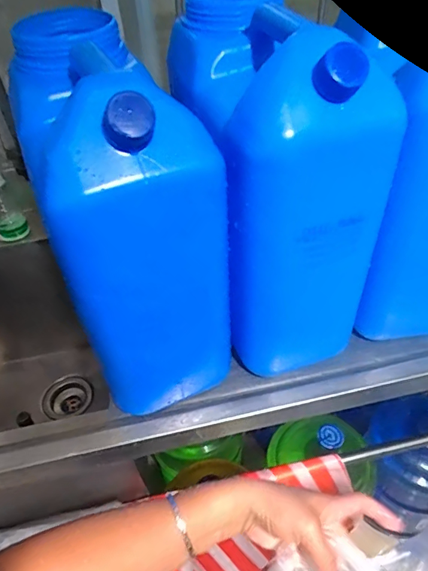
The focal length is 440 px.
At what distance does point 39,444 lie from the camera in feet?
1.93

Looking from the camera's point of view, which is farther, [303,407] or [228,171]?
[303,407]

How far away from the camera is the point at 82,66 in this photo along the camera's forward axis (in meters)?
0.49

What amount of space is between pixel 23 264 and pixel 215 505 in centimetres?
82.8

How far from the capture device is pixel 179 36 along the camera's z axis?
0.53 meters

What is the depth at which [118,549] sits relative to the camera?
35.3 cm

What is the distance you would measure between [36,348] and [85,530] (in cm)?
95.6

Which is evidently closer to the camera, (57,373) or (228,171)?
(228,171)

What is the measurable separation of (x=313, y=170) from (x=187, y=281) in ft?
0.60

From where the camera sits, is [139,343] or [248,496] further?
[139,343]

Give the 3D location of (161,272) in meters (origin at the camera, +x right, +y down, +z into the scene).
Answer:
(-0.056, -0.014, 0.468)

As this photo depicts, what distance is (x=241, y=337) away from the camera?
1.921 feet

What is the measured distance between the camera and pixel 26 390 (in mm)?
1101

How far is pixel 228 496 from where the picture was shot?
0.38 meters

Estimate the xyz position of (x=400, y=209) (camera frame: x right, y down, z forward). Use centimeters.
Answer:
(20.5, -8.4, 48.1)

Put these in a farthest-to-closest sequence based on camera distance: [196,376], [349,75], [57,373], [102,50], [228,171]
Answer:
1. [57,373]
2. [196,376]
3. [102,50]
4. [228,171]
5. [349,75]

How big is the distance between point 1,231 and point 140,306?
613mm

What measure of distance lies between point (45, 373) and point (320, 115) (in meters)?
0.97

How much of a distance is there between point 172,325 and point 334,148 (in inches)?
10.69

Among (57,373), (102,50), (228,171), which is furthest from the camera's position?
(57,373)

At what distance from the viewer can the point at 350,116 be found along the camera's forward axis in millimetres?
381

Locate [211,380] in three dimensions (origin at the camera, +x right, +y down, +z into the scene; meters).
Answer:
(-0.004, 0.132, 0.607)

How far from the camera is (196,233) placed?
44.2 cm
